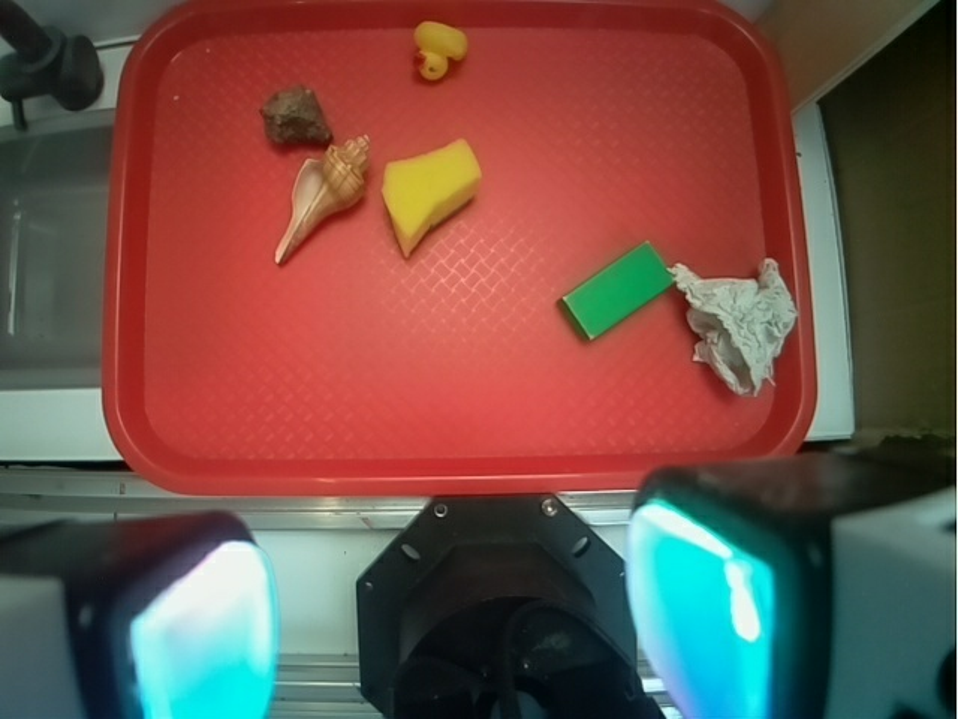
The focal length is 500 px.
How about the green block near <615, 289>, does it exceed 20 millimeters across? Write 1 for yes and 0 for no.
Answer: 1
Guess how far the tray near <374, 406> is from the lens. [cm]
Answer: 29 centimeters from the camera.
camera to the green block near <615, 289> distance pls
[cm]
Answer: The green block near <615, 289> sits about 29 centimeters away.
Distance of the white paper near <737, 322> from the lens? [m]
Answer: Depth: 0.28 meters.
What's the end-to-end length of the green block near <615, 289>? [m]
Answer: I'd guess 0.07 meters.
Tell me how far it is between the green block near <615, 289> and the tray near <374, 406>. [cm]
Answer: Approximately 16 centimeters.
